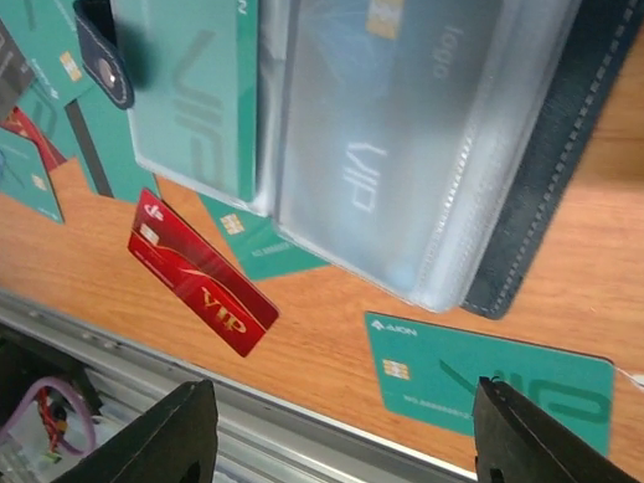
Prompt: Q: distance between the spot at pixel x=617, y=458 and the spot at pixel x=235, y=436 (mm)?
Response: 222

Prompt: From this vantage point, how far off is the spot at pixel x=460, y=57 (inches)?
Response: 4

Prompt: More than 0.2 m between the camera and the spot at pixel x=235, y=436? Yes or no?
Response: yes

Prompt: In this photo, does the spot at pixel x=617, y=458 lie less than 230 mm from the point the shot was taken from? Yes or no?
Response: yes

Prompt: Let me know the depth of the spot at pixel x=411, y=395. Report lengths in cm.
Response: 20

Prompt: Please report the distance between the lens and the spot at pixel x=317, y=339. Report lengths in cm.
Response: 21

